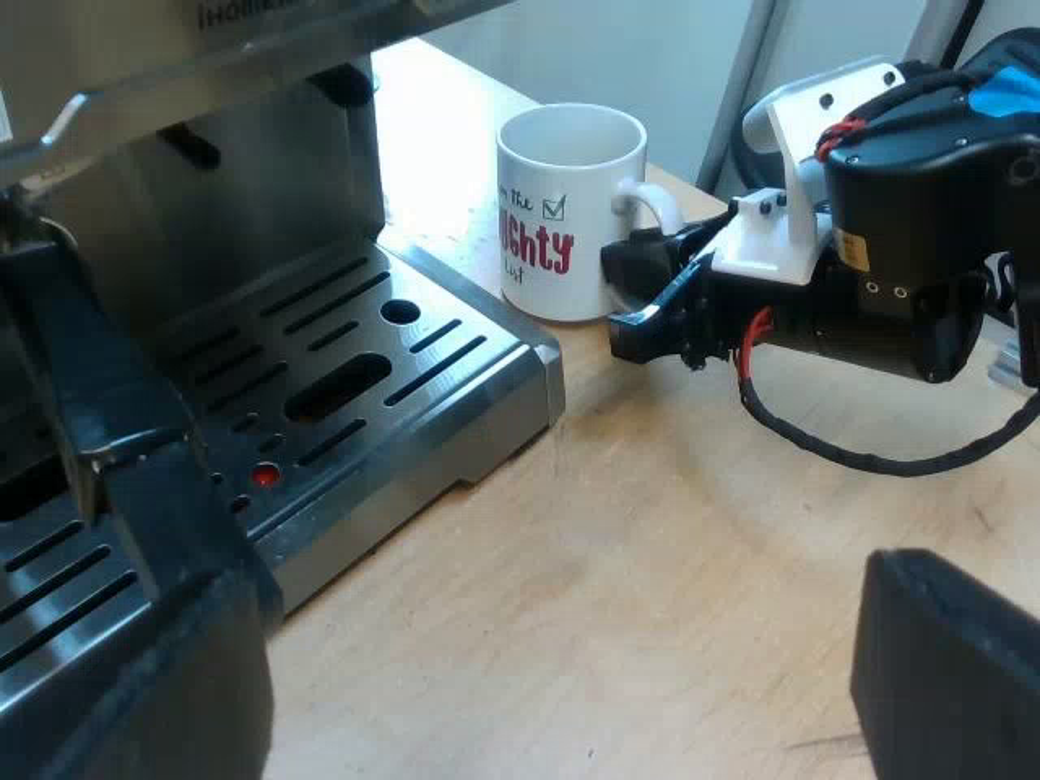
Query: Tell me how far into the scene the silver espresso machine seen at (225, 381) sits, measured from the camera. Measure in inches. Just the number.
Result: 16.4
